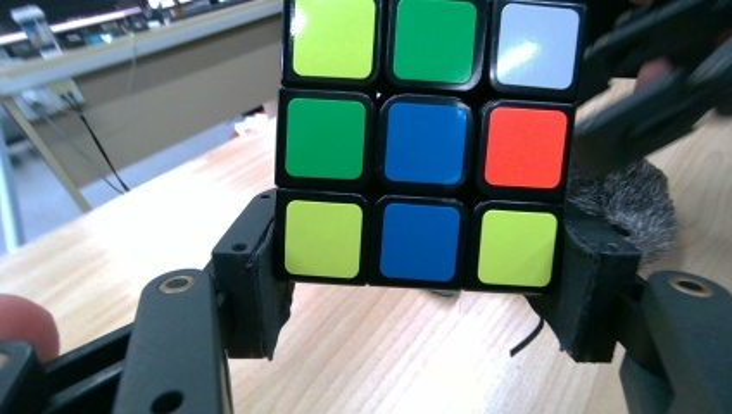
Query: Which is at a greater distance from the camera, pixel (102,169) or pixel (399,47)? Return JSON.
Result: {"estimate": "pixel (102,169)"}
Query: Pixel (309,263) is how far from the camera? Measure in centimeters. Return JSON.
Result: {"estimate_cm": 8.2}
Query: For this image, determine the depth of pixel (510,273). Measure in centimeters. Return JSON.
Result: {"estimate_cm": 8.0}
Query: which is deeper pixel (427,313) or pixel (353,106)
Return JSON.
Result: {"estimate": "pixel (427,313)"}
Query: What is the distance between pixel (510,273) and pixel (368,187), measured point to point? Measure in centimeters. Return JSON.
Result: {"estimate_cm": 3.5}
Query: Give me the depth of pixel (368,187). Measure in centimeters. Return JSON.
Result: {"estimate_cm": 8.1}
